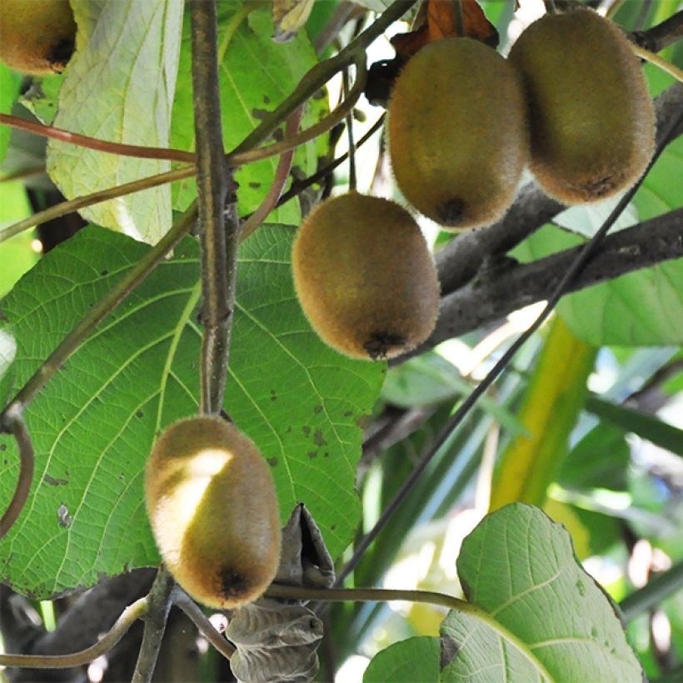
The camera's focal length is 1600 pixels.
Operator: Who is nearer to the camera, the thin twig located at column 276, row 180 or the kiwi fruit located at column 584, row 106?
Robot: The kiwi fruit.
Operator: Who is nearer to the camera, point column 141, row 537 or point column 358, row 227?
Robot: Point column 358, row 227.
Operator: What's the 3D distance point column 211, row 211 to the kiwi fruit located at column 584, row 106?
Robot: 12.8 cm.
